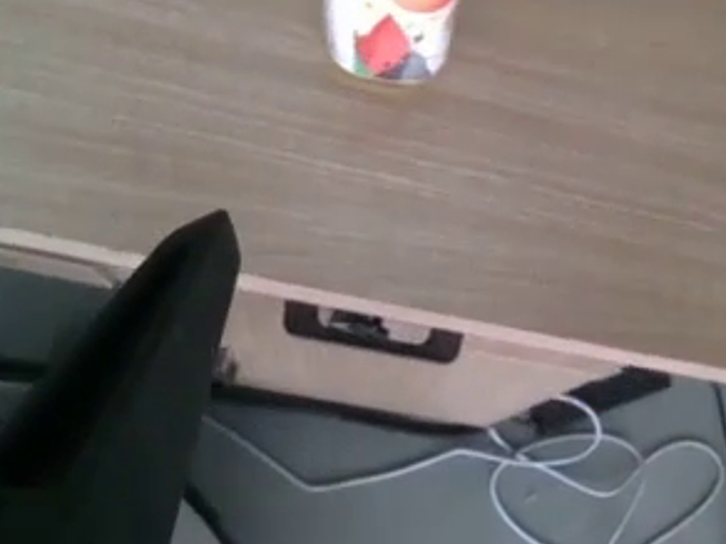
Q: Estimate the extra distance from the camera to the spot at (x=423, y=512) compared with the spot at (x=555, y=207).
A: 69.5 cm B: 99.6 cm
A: A
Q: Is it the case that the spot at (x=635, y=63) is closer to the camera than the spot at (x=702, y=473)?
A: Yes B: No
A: A
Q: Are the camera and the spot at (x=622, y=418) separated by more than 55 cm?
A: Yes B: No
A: A
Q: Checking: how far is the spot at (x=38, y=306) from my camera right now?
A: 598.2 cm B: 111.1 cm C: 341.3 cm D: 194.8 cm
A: B
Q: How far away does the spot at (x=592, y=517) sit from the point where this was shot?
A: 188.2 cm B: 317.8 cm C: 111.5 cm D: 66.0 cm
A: C
